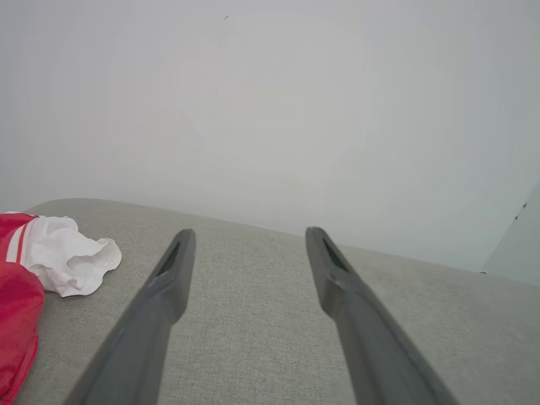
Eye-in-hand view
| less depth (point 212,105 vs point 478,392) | point 478,392 |
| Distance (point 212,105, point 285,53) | 16 centimeters |
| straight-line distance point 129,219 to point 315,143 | 38 centimeters |
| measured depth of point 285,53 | 50 centimeters |
